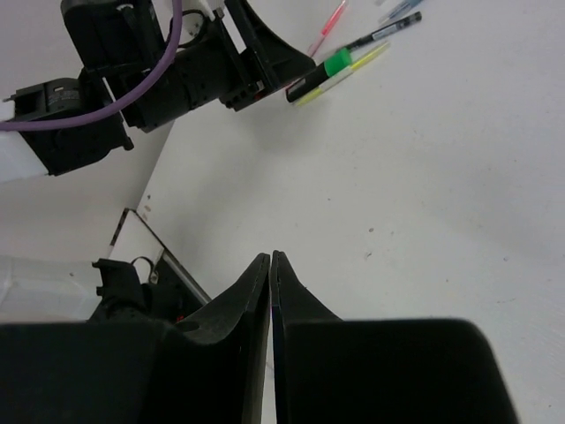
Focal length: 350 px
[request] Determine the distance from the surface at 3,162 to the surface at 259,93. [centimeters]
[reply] 24.1 centimetres
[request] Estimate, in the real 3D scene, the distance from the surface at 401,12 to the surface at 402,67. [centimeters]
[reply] 7.2 centimetres
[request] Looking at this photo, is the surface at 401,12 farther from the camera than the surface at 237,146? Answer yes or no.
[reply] no
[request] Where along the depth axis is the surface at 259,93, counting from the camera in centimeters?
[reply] 37.0 centimetres
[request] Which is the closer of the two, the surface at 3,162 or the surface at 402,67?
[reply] the surface at 3,162
